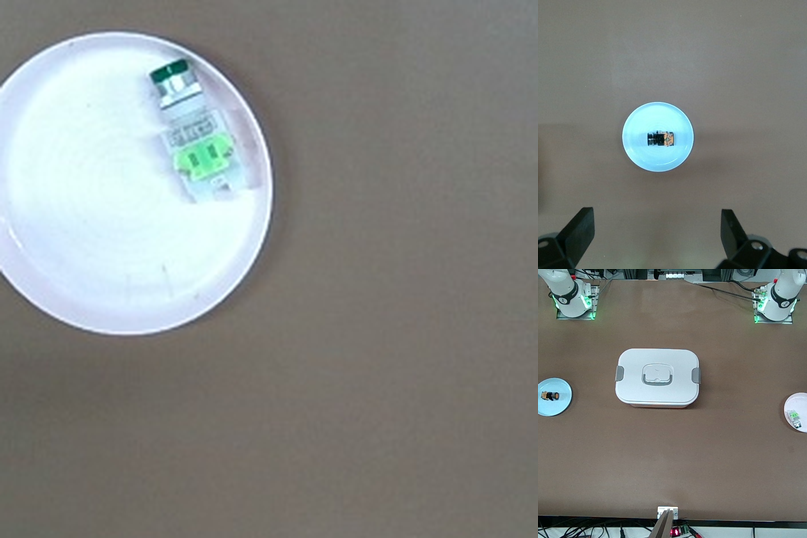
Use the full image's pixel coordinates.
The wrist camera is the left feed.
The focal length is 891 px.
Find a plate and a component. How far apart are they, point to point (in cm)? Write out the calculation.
Plate: pixel (74, 228), depth ≈ 55.8 cm
Component: pixel (193, 129), depth ≈ 52.4 cm
Gap across the image ≈ 9.6 cm
Depth gap = 55.8 - 52.4 = 3.4 cm
Total distance = √(gap across the image² + depth gap²) = √(9.6² + 3.4²) = 10.2 cm
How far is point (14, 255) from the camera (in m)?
0.560
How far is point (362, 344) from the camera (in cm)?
56.4
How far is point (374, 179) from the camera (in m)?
0.542
